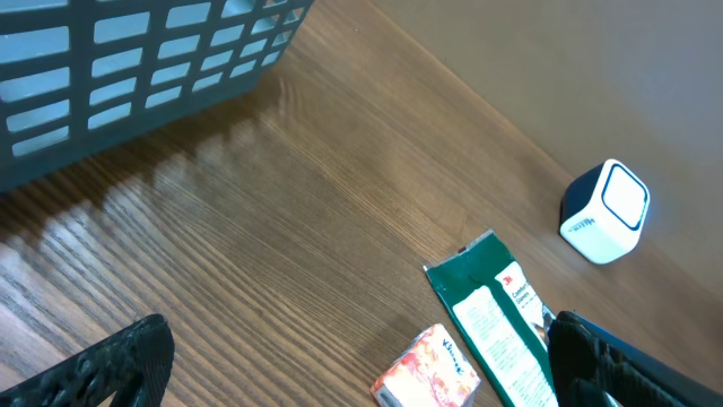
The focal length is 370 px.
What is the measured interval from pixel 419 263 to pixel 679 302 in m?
0.534

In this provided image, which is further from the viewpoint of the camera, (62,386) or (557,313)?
(557,313)

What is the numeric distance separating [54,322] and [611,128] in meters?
0.697

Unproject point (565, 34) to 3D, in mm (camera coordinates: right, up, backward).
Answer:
(290, 244, -521)

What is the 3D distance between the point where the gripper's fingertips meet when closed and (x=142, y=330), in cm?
5.0

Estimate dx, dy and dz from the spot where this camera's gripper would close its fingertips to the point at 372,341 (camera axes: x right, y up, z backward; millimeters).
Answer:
(8, -73, -188)

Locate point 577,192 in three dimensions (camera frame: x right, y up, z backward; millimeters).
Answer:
(314, 17, -532)

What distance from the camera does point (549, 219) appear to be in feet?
1.708

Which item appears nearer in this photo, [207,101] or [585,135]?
[207,101]

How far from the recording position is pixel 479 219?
0.437m

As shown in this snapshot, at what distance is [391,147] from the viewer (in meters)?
0.423

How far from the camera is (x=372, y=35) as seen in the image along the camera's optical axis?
21.30 inches

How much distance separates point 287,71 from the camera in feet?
1.317

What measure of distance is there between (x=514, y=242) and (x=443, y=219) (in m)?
0.111

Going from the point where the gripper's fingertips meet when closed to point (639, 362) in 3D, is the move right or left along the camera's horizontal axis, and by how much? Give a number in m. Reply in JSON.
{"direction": "right", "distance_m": 0.054}

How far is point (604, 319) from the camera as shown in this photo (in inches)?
18.11

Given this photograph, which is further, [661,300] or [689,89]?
[661,300]

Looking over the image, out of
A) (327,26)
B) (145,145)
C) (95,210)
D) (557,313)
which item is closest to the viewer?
(95,210)

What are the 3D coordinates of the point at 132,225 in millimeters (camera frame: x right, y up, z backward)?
(-152, -14, -241)

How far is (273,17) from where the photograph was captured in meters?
0.295

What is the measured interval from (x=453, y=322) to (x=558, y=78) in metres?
0.435

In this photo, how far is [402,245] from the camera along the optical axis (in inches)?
13.85

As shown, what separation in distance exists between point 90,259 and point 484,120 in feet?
1.744

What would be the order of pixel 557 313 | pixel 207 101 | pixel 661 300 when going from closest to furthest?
pixel 207 101 → pixel 557 313 → pixel 661 300

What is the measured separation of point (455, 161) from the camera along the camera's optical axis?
0.476 meters

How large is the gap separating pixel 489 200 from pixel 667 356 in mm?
324

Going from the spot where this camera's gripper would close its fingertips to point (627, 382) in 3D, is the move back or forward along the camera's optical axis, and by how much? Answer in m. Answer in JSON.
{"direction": "back", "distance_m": 0.028}
